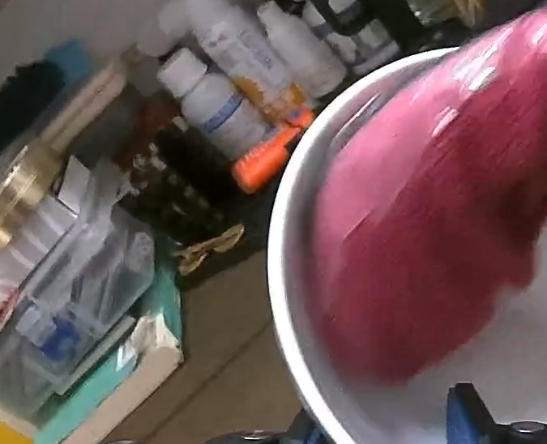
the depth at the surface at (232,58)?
41.4 cm
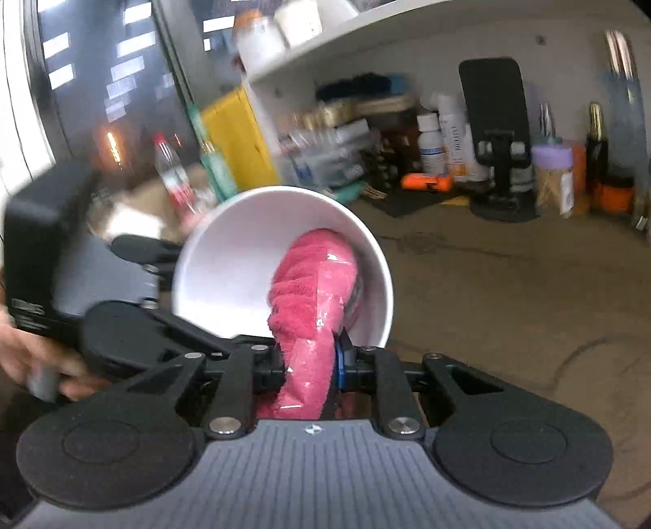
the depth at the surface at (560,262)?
19.4 cm
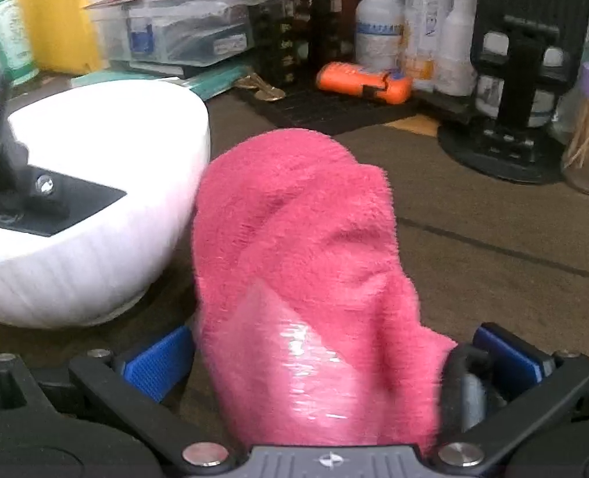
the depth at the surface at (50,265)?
10.4 cm
